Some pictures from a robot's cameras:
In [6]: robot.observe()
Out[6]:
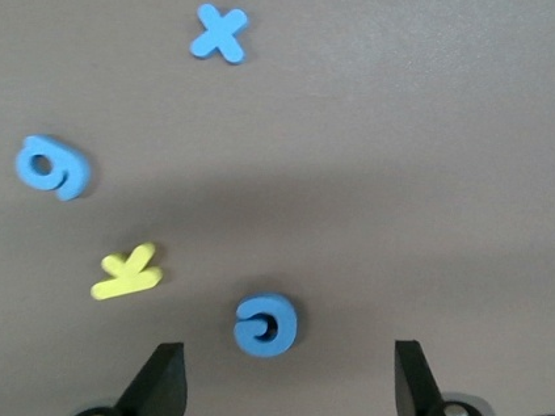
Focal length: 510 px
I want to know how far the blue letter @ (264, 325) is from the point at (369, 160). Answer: 9.8 cm.
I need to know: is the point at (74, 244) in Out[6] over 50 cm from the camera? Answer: No.
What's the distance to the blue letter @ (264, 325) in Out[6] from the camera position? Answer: 26.1 cm.
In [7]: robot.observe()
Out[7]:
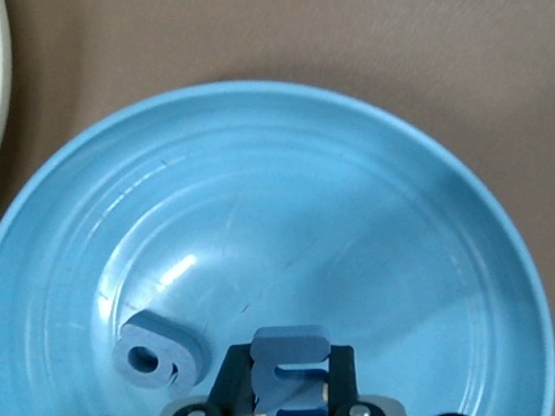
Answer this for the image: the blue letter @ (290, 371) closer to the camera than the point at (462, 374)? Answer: Yes.
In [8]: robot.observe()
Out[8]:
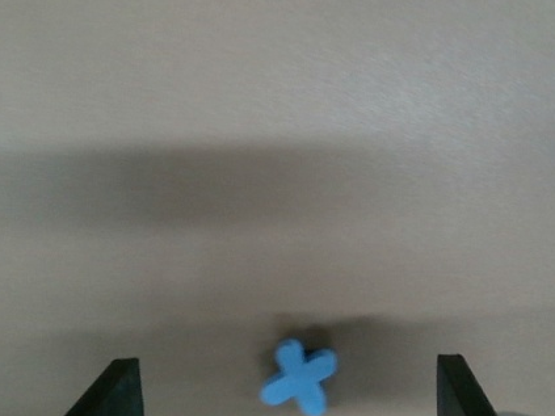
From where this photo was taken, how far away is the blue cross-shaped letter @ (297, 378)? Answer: 18.8 cm.
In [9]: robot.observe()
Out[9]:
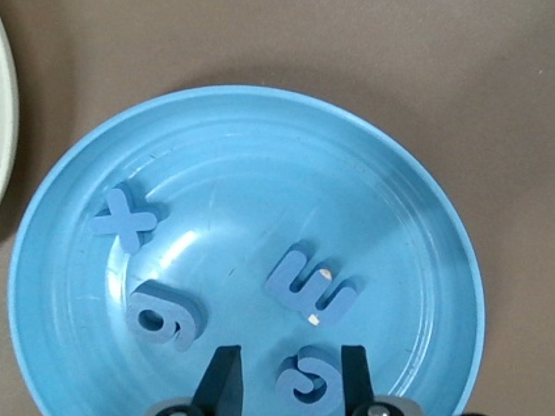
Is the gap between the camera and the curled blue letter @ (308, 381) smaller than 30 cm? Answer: Yes.
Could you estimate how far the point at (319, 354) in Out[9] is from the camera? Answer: 23.5 cm.
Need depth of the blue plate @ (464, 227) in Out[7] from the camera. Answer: 16.8 cm.
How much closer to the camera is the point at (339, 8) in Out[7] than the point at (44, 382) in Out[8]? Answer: 2.7 cm.
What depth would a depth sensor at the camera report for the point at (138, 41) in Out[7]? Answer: 18.6 cm.
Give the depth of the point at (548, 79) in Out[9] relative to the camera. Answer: 20.0 cm.
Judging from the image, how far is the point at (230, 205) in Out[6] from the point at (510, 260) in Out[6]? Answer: 14.3 cm.
